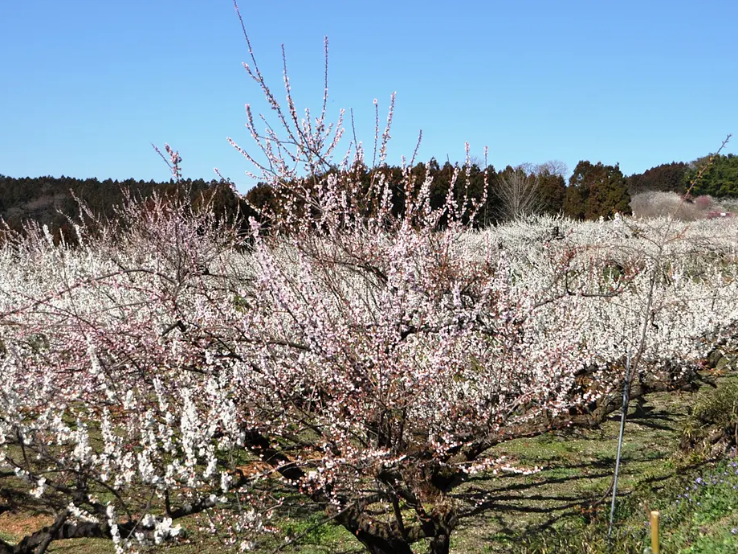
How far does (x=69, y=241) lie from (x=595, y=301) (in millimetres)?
20686

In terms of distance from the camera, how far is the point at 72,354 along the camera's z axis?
769cm

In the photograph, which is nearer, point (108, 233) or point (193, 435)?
point (193, 435)

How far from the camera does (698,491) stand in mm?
6799

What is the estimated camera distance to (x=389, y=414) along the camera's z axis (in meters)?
5.59

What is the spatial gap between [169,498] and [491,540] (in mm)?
3960

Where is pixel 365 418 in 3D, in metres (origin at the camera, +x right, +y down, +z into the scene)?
(-0.03, 1.26, 5.58)

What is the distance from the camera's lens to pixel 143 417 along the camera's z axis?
519cm

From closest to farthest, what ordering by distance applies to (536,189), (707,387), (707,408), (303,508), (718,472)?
(718,472) < (303,508) < (707,408) < (707,387) < (536,189)

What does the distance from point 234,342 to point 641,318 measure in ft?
28.4

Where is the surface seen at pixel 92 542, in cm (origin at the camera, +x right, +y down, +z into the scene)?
(-366, 351, 820)

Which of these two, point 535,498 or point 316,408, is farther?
point 535,498

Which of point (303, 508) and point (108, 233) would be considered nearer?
point (303, 508)

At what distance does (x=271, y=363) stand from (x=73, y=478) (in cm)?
216

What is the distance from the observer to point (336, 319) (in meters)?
6.19

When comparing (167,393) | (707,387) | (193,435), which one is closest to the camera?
(193,435)

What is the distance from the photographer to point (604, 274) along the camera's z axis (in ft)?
57.4

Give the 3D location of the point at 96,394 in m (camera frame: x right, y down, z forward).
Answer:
(-2.99, 1.29, 6.79)

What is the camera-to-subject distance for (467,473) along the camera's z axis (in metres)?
7.75

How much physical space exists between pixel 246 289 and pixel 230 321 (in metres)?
1.33

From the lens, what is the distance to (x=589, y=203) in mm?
36625

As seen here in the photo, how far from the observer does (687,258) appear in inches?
910

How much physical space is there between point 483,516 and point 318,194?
514cm
